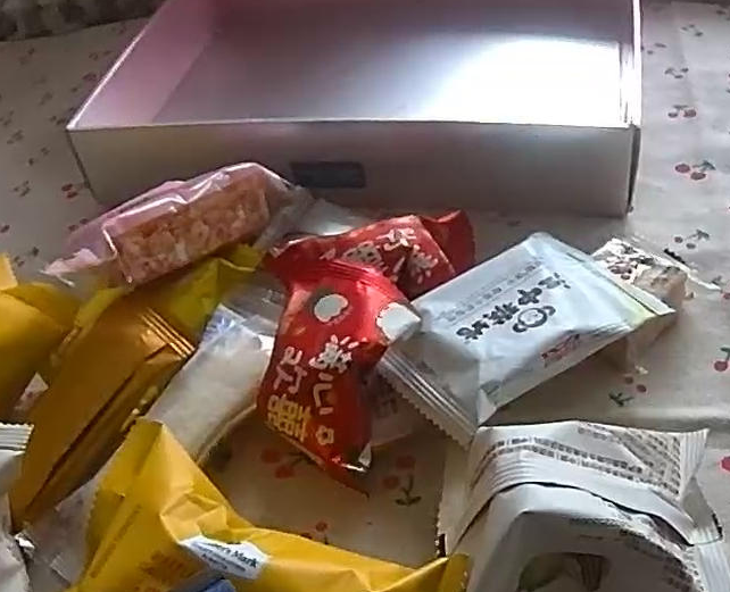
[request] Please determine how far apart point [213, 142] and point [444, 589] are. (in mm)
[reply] Approx. 224 millimeters.
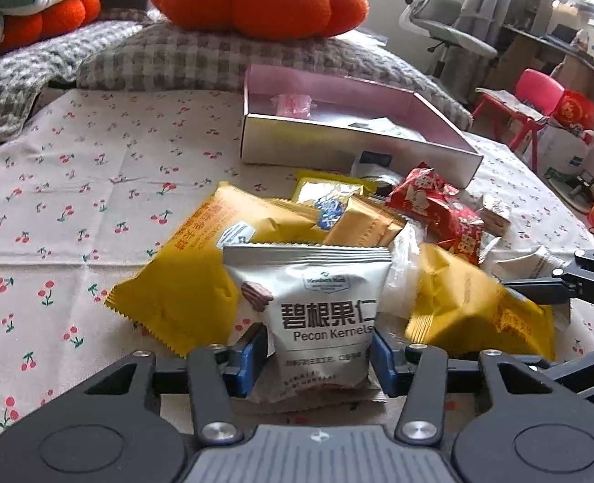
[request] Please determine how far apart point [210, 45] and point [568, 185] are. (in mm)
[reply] Approx. 1820 millimeters.
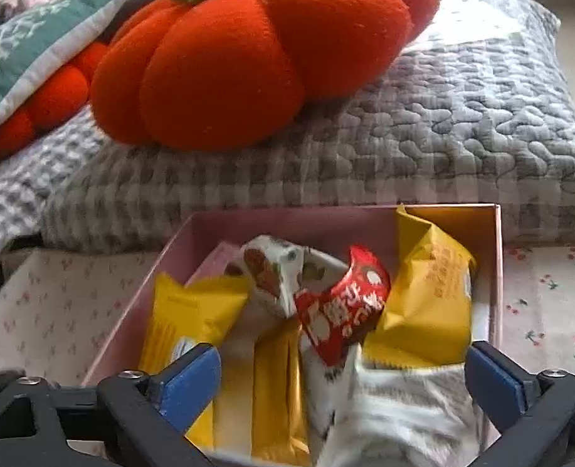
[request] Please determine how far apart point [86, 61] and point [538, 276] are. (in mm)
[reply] Approx. 778 millimeters.
